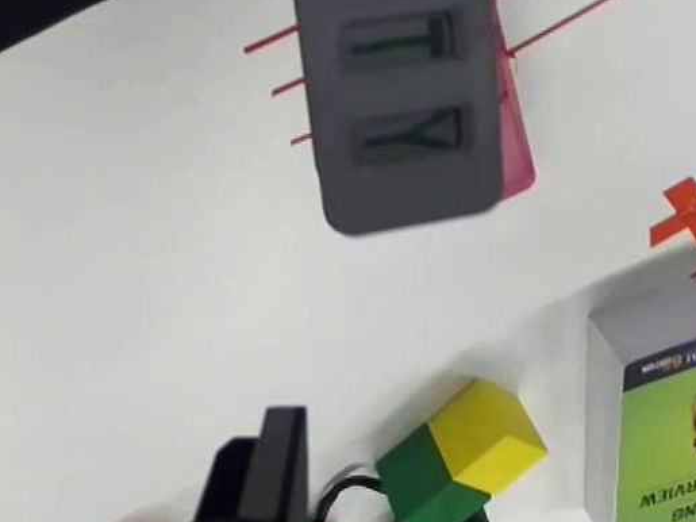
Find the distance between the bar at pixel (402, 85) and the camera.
~0.239 metres.
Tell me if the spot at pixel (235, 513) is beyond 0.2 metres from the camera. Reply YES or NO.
NO.
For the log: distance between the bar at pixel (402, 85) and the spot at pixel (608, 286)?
~0.375 metres.
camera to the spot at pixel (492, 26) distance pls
~0.240 metres.
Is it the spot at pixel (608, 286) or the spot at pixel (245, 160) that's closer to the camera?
The spot at pixel (245, 160).
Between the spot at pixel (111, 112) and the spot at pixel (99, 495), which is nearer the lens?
The spot at pixel (111, 112).
